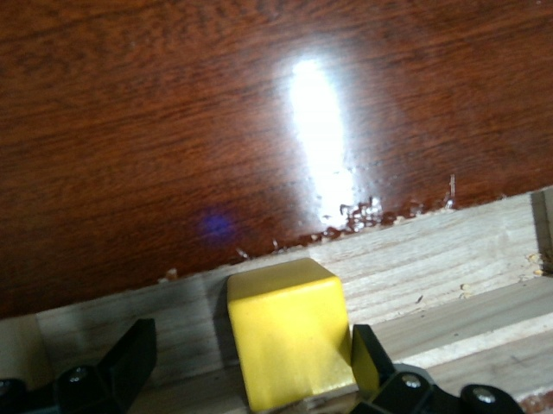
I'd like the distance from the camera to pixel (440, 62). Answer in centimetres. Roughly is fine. approx. 10cm
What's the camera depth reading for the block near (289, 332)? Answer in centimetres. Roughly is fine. approx. 14cm
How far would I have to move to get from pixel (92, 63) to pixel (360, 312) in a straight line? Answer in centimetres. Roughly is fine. approx. 18cm
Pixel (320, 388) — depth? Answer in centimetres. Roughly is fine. approx. 15cm
